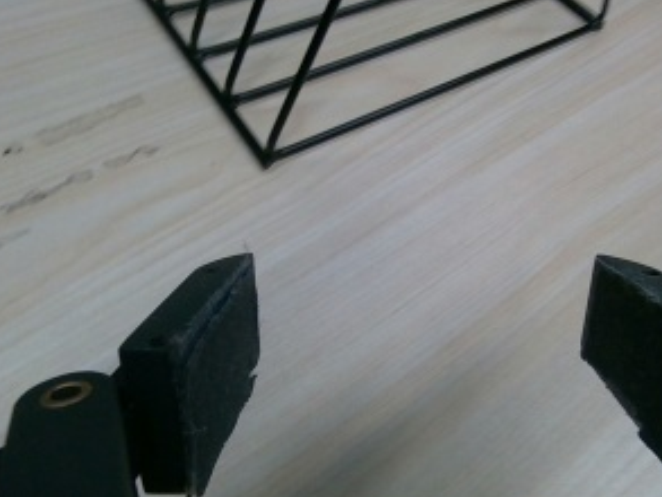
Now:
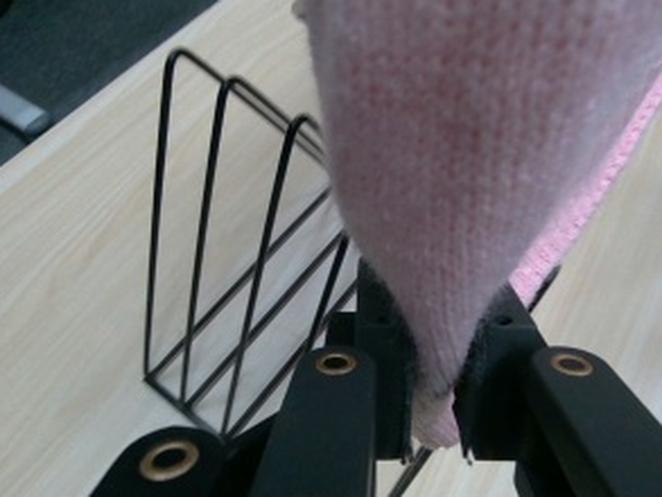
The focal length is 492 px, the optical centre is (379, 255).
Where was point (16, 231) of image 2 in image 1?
out of view
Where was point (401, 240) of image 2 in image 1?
moved
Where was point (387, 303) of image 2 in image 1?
on the gripper
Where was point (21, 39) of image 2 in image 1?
out of view
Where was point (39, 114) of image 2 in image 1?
out of view
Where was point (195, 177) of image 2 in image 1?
out of view
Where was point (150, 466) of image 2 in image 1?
on the gripper
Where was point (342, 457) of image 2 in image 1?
on the gripper
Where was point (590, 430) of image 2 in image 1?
on the gripper
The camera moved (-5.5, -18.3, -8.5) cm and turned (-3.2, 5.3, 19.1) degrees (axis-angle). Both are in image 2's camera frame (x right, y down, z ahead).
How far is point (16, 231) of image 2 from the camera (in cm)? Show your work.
Same point in image 1: out of view, so can't triangulate
Estimated depth ≈ 34.8 cm
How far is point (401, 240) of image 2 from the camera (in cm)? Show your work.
Same point in image 1: it moved, so can't triangulate
Estimated depth ≈ 7.1 cm
